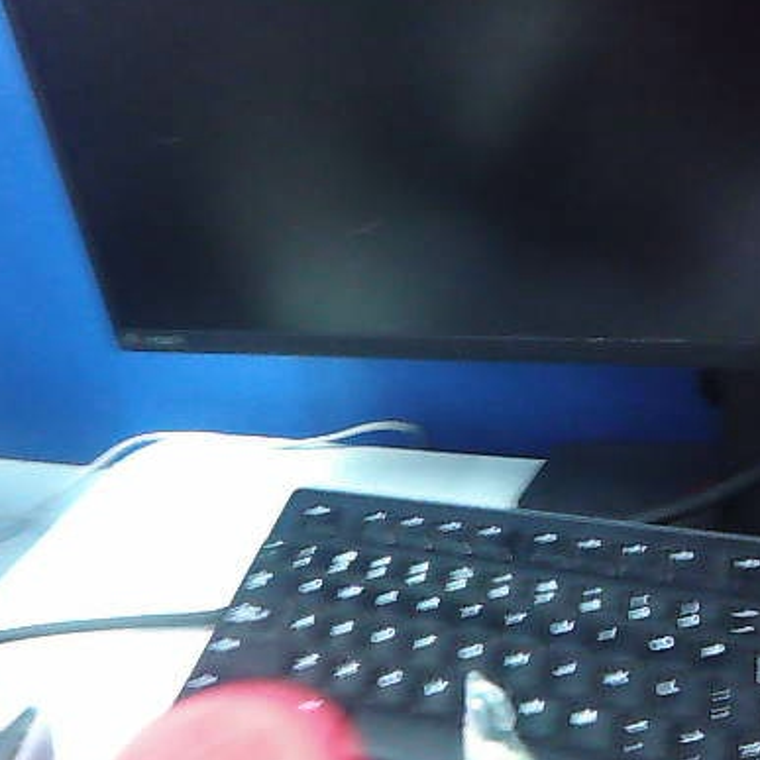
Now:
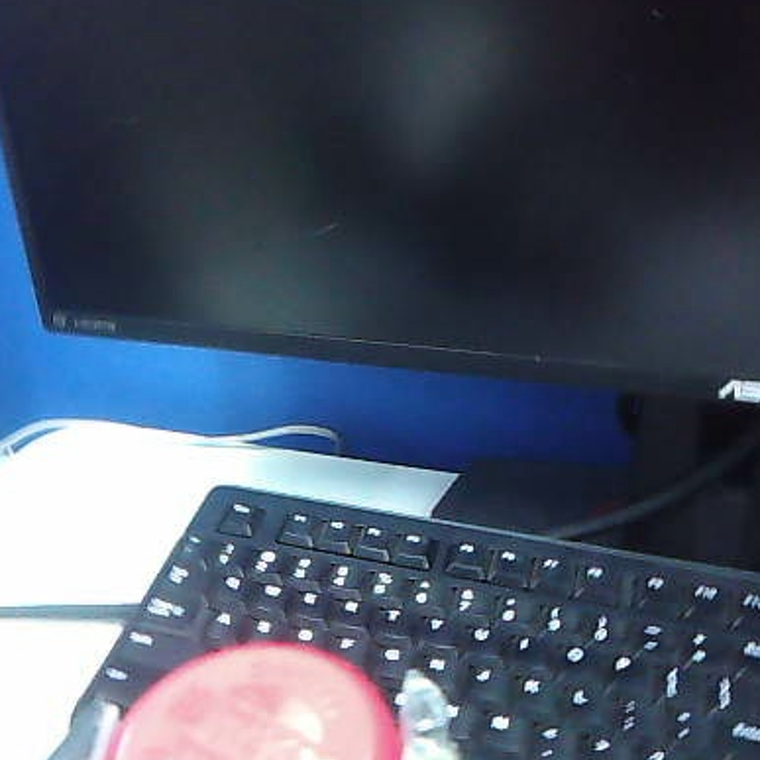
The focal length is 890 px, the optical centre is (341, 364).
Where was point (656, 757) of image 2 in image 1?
[754, 747]
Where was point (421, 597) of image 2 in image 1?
[503, 590]
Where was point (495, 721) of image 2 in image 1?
[575, 717]
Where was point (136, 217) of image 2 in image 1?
[187, 233]
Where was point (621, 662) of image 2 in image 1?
[715, 649]
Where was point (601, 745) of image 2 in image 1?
[692, 736]
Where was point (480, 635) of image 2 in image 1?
[563, 627]
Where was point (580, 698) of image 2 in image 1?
[671, 687]
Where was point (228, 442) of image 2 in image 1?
[314, 444]
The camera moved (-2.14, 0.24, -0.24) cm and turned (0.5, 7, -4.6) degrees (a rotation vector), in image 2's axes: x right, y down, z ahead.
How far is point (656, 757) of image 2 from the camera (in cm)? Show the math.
Match in image 1: (754, 747)
Lens distortion: small
Without the rotation = (754, 747) rotated by (-0.5, -7, 4.6) degrees = (599, 765)
Disparity in x = 599 - 656 = -57 px
Pixels from centre = 599 - 341 = 258 px
Depth = (focal length * move right - pixels from centre * move ahead) / disparity = (890 * (-2.14) - 258 * (-0.24)) / (-57) = (-1904.6 - (-61.92)) / (-57) = -1842.68 / (-57) = 32.3 cm
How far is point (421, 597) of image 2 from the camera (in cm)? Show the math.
Match in image 1: (503, 590)
Lens distortion: small
Without the rotation = (503, 590) rotated by (-0.5, -7, 4.6) degrees = (374, 603)
Disparity in x = 374 - 421 = -47 px
Pixels from centre = 374 - 341 = 33 px
Depth = (focal length * move right - pixels from centre * move ahead) / disparity = (890 * (-2.14) - 33 * (-0.24)) / (-47) = (-1904.6 - (-7.92)) / (-47) = -1896.68 / (-47) = 40.4 cm
